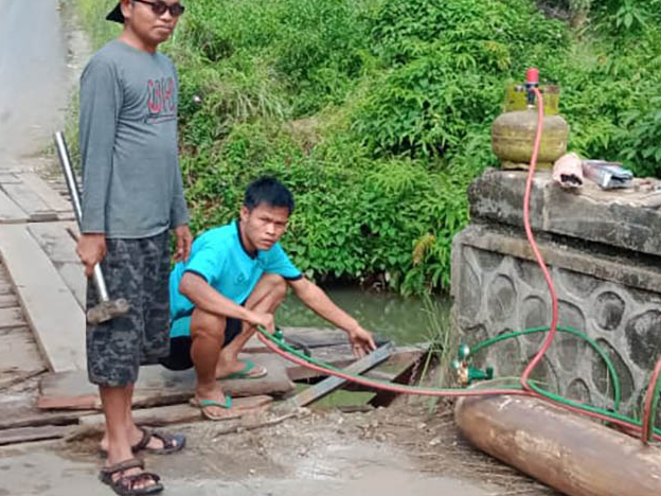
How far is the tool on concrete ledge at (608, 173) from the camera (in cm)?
371.9
